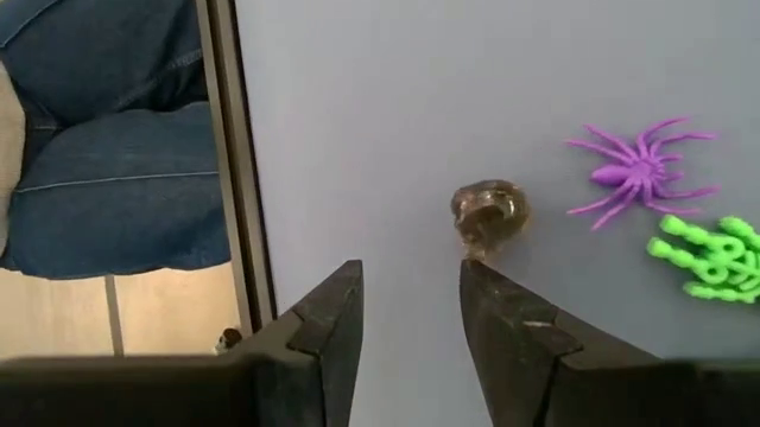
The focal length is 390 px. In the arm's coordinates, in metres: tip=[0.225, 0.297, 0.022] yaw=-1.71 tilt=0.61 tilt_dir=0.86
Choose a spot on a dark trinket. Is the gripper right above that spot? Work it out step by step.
Dark trinket: pixel (489, 214)
Going straight down, the gripper lands at: (439, 269)
Gap right in the picture ≈ 0.020 m
Gap up in the picture ≈ 0.019 m
Picture right, in the arm's axes = (cos(yaw), sin(yaw)) = (cos(-1.71), sin(-1.71)) = (-0.139, -0.990)
Picture up, in the arm's axes = (-sin(yaw), cos(yaw)) = (0.990, -0.139)
Move = gap right * picture right + gap up * picture up = 0.020 * (-0.139, -0.990) + 0.019 * (0.990, -0.139) = (0.016, -0.022) m
New position = tip + move = (0.225, 0.297) + (0.016, -0.022) = (0.241, 0.275) m
Length of the move = sqrt(0.016^2 + (-0.022)^2) = 0.027 m
Lined up (within 0.02 m)? 0.027 >= 0.02, so no
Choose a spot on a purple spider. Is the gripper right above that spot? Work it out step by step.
Purple spider: pixel (637, 174)
Going straight down, the gripper lands at: (439, 269)
Gap right in the picture ≈ 0.054 m
Gap up in the picture ≈ 0.029 m
Picture right, in the arm's axes = (cos(yaw), sin(yaw)) = (cos(-1.71), sin(-1.71)) = (-0.139, -0.990)
Picture up, in the arm's axes = (-sin(yaw), cos(yaw)) = (0.990, -0.139)
Move = gap right * picture right + gap up * picture up = 0.054 * (-0.139, -0.990) + 0.029 * (0.990, -0.139) = (0.021, -0.057) m
New position = tip + move = (0.225, 0.297) + (0.021, -0.057) = (0.246, 0.240) m
Length of the move = sqrt(0.021^2 + (-0.057)^2) = 0.061 m
Lined up (within 0.02 m)? 0.061 >= 0.02, so no
